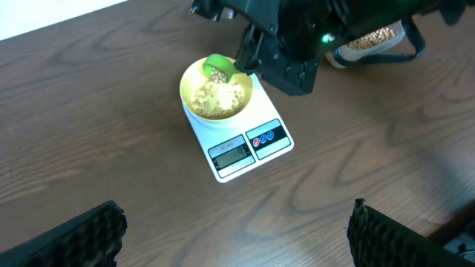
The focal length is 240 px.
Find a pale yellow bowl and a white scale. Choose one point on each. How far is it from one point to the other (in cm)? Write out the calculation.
Pale yellow bowl: at (194, 78), depth ≈ 41.7 cm
White scale: at (241, 144), depth ≈ 42.2 cm
Gap across the image ≈ 14.0 cm
Depth gap = 42.2 - 41.7 = 0.5 cm
Distance = √(gap across the image² + depth gap²) = √(14.0² + 0.5²) = 14.0 cm
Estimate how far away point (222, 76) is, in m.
0.35
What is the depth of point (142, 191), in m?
0.40
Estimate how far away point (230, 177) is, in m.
0.41
